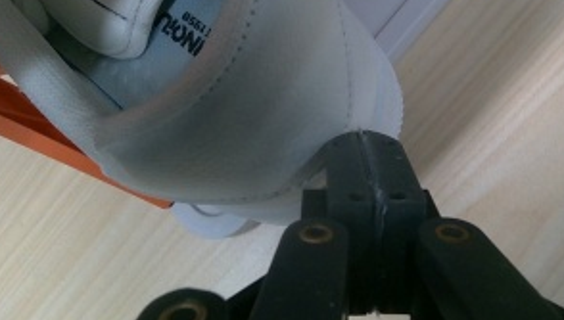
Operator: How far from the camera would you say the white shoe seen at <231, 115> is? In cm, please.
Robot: 8.1 cm
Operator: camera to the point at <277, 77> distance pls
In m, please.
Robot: 0.081 m
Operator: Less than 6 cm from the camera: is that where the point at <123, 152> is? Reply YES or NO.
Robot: NO
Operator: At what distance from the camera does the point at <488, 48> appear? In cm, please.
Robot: 15.7 cm
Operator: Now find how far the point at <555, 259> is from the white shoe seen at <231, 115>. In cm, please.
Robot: 13.4 cm
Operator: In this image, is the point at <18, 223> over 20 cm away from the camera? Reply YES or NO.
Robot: YES
